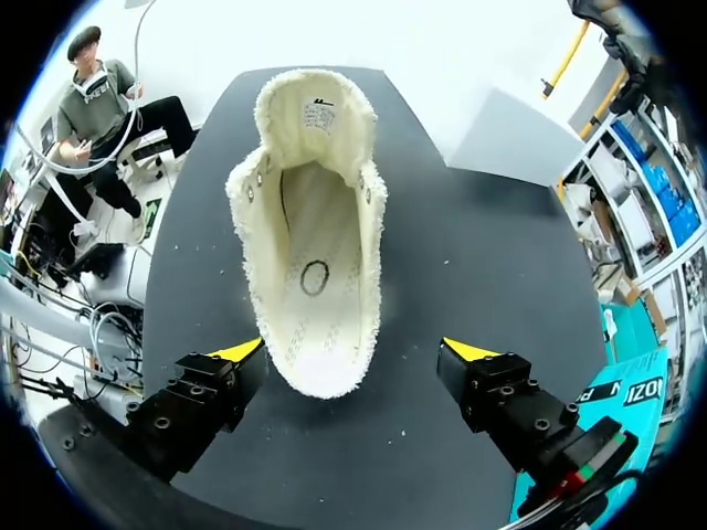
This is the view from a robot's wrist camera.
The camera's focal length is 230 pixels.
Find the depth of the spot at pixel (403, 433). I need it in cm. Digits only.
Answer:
15.2
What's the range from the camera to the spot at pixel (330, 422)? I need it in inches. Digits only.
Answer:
5.9
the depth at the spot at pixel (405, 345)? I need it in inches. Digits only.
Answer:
7.3
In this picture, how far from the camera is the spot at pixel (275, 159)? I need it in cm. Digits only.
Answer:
14.7
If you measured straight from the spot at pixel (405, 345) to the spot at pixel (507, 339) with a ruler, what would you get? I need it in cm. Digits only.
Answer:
12.0
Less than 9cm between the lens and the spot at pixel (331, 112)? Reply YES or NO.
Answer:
NO
